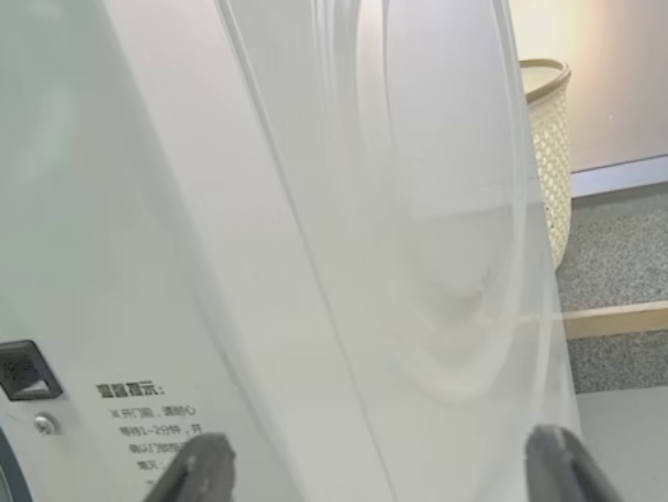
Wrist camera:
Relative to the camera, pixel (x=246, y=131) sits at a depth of 0.214 m.
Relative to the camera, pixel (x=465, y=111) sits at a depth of 0.424 m.
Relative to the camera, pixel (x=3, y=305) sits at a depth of 0.248 m.
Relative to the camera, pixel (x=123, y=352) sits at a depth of 0.212 m.
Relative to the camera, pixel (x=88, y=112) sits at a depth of 0.182 m.
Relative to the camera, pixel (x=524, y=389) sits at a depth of 0.493 m.
